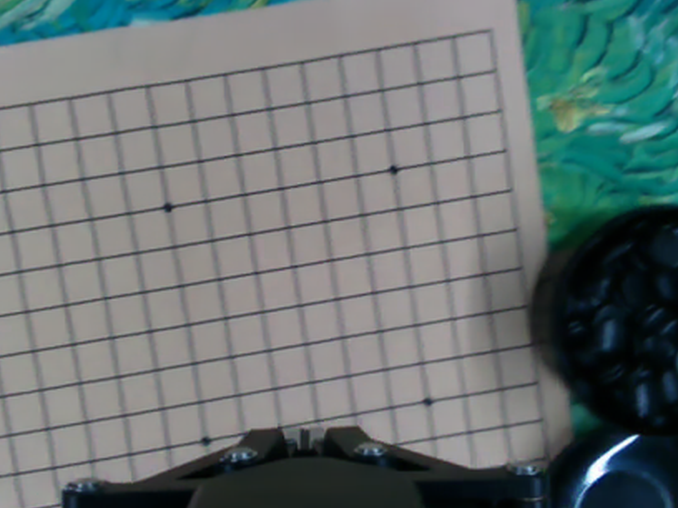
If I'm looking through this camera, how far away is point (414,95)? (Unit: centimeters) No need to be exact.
45cm

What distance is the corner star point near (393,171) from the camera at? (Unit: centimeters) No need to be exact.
45cm

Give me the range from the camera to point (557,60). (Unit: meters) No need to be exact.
0.45m

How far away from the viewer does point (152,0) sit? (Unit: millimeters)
431mm

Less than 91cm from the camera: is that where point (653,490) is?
Yes

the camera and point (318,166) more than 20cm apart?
Yes

